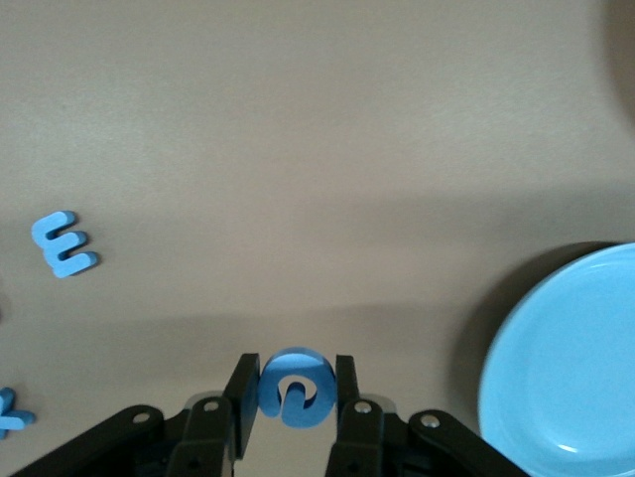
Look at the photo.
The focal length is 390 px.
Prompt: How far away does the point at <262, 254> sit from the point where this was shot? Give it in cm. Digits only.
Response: 24.2

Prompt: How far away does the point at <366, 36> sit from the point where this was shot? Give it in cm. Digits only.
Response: 22.4

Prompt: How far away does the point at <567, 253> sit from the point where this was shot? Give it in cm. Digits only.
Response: 25.0

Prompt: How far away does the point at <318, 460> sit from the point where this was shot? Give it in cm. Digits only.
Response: 26.7

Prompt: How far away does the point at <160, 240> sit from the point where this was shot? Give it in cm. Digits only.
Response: 23.8

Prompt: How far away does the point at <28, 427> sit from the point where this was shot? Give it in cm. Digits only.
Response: 25.4

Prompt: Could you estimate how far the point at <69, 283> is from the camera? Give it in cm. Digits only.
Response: 24.0

